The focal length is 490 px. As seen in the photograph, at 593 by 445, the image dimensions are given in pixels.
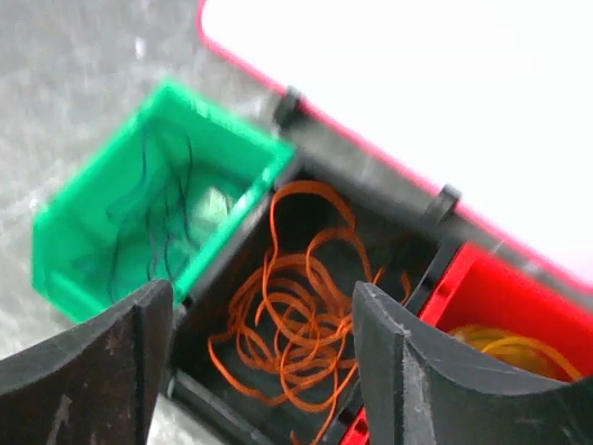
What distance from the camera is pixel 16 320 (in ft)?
1.23

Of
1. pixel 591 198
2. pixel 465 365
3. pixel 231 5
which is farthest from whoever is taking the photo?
pixel 231 5

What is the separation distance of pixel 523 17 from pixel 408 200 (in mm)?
147

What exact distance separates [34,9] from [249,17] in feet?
0.87

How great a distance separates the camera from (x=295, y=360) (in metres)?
0.34

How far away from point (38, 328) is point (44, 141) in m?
0.18

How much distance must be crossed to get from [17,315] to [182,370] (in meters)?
0.16

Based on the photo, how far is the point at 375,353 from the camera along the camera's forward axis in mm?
107

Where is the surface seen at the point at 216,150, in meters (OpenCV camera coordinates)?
(-0.063, -0.057, 0.382)

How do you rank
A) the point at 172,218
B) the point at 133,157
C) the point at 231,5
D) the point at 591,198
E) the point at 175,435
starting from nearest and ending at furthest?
the point at 591,198
the point at 175,435
the point at 133,157
the point at 172,218
the point at 231,5

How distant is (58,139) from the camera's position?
0.45m

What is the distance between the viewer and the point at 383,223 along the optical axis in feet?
1.03

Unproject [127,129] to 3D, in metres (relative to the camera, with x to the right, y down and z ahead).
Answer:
(-0.121, -0.066, 0.344)

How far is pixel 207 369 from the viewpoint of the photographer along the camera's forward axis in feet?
1.12

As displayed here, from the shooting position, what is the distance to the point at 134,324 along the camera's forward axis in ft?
0.35

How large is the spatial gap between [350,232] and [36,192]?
281 millimetres

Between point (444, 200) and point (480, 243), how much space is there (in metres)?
0.05

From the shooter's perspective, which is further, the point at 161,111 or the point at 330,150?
the point at 330,150

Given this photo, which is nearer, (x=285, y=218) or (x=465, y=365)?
(x=465, y=365)

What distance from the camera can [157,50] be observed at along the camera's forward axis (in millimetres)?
482

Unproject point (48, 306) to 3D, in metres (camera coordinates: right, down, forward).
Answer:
(-0.197, 0.066, 0.378)

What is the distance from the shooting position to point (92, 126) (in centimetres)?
44.9

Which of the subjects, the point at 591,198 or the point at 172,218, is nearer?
the point at 591,198
